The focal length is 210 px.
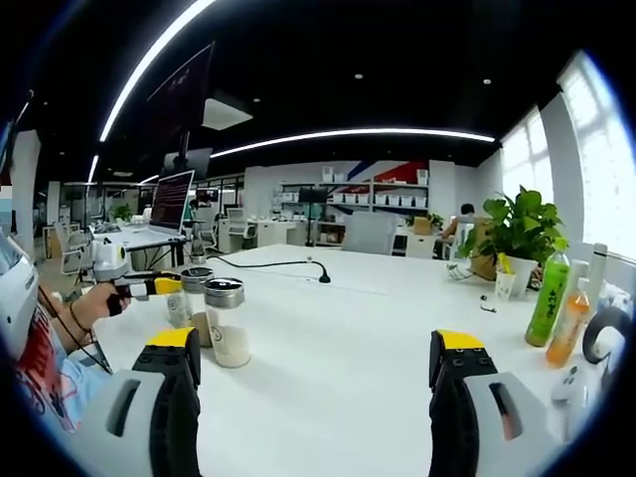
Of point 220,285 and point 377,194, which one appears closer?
point 220,285

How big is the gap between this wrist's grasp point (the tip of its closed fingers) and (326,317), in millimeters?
314

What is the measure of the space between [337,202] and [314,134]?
206.0 centimetres

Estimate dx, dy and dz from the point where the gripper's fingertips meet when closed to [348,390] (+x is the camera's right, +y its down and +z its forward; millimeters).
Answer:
(29, 136, 83)

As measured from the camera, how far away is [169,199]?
0.69 m

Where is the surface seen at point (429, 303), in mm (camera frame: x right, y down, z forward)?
(299, 173, 476)

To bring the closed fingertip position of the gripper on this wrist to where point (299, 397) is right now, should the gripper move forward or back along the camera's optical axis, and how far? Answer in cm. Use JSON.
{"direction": "forward", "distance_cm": 7.0}

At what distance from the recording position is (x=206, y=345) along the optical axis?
0.27 meters

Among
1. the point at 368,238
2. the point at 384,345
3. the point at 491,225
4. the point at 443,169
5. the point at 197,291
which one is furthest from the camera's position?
the point at 443,169

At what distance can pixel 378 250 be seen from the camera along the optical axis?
1552mm

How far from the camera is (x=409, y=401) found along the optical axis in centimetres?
17.7

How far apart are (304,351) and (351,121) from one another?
3924mm

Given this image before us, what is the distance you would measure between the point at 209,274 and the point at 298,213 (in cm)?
517.2

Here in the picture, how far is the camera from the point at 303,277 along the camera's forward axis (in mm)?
692

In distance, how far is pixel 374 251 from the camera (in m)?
1.58

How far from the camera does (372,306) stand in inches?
18.63

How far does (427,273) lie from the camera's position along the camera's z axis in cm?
76.5

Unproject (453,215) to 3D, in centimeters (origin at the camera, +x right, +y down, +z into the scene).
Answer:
(325.8, -53.7, 418.9)

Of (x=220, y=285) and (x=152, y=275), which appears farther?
(x=152, y=275)

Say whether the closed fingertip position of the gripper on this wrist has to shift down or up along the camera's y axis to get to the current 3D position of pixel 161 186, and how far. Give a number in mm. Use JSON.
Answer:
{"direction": "up", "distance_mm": 293}

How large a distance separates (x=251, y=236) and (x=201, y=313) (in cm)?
363.2

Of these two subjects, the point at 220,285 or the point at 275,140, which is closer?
the point at 220,285

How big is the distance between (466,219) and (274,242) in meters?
3.04

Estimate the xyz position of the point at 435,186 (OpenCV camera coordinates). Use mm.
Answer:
(2864, -1234, 4338)

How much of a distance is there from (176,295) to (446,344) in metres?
0.39

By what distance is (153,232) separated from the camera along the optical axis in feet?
2.29

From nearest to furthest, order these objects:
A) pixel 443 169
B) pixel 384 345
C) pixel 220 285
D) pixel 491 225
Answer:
pixel 220 285 → pixel 384 345 → pixel 491 225 → pixel 443 169
